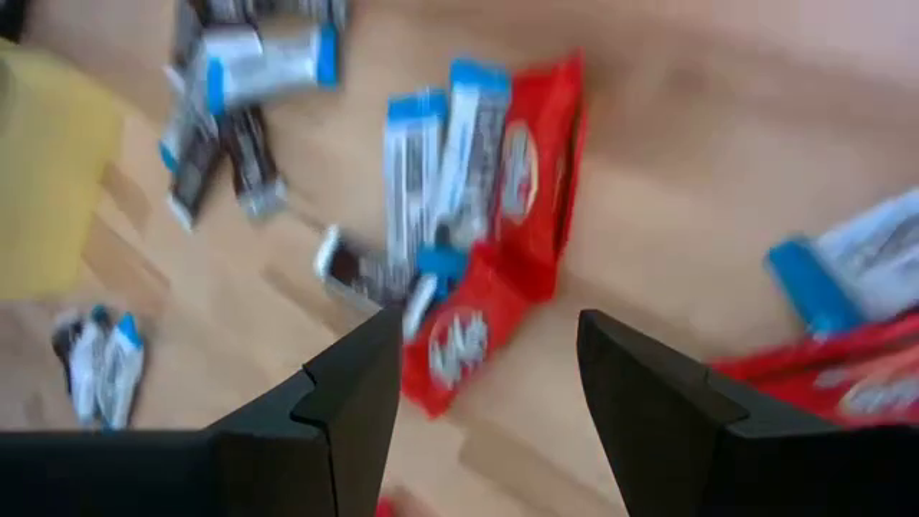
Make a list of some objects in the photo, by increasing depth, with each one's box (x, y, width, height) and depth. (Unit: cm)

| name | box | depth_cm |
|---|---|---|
| red snack packet | [712, 313, 207, 115] | 13.3 |
| white and blue packet | [767, 188, 152, 149] | 14.1 |
| red snack packet | [402, 53, 184, 365] | 18.8 |
| white and blue packet | [426, 59, 85, 191] | 19.9 |
| white and blue packet | [383, 88, 65, 185] | 21.7 |
| white and blue packet | [205, 23, 134, 93] | 25.0 |
| white and blue packet | [159, 26, 104, 148] | 29.7 |
| white and blue packet | [96, 313, 49, 118] | 32.2 |

